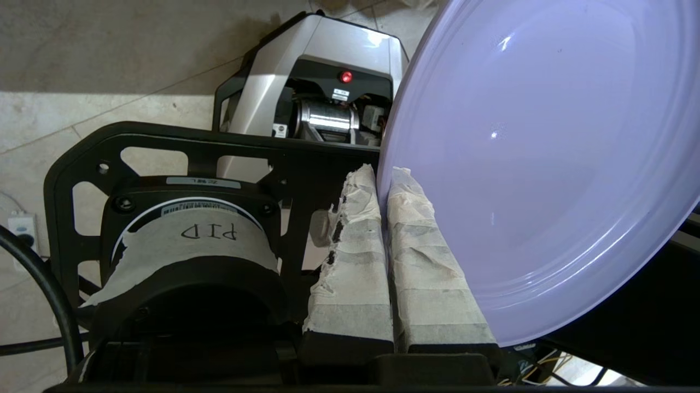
Operator: Am I right that the point at (327, 30) is closer to the camera than the point at (255, 30), or not?
Robot: yes
Operator: Now find how far the tiled floor near (109, 48) is from the point at (255, 30). Answer in centimeters. Leave out the unit.
Robot: 33.2
Operator: Estimate, in the real 3D scene, the distance from the point at (386, 49) to the point at (327, 30). Answer in centimeters. Leave out the unit.
Robot: 14.5
Operator: please estimate depth for the tiled floor near (109, 48)
Answer in centimeters. Leave out the unit.
Robot: 79.9
Operator: What is the depth value of the point at (386, 49) (centimeters)? Leave out the unit.
Robot: 82.0
Operator: Taking depth into account, what's the distance between the point at (40, 89) and the point at (267, 124) (centimeters)? Leave out the unit.
Robot: 51.6
